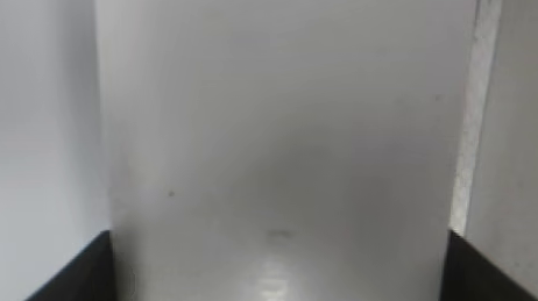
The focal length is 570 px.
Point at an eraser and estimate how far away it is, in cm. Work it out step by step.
Position in the image: (277, 180)
Opposite edges: (111, 168), (454, 168)
Span in pixels = 454 - 111 = 343 px
Real span ~ 6.0 cm
Distance = focal length * real span / span in pixels = 570 * 6.0 / 343 = 10.0 cm
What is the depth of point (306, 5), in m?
0.091
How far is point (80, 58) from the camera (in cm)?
12.2
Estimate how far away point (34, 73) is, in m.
0.124
